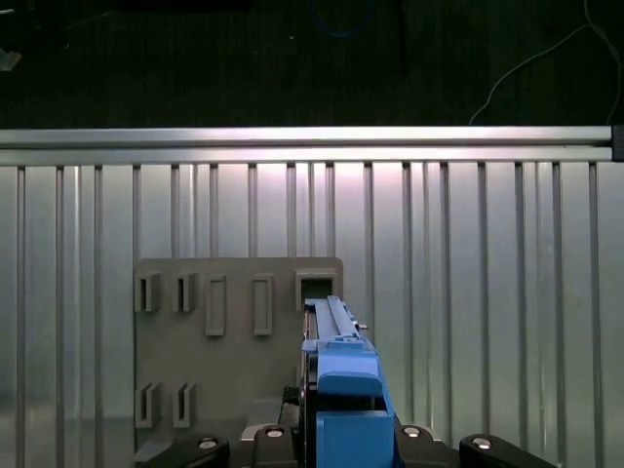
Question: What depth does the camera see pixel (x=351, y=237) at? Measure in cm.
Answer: 39.7 cm

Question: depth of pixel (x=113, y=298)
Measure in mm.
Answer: 391 mm

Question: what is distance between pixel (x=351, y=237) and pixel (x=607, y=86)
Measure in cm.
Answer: 132.7 cm

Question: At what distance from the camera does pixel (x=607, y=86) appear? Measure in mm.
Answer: 1228 mm

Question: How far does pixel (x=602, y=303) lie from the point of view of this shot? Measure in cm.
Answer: 39.9 cm

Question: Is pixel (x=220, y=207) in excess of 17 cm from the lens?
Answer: Yep

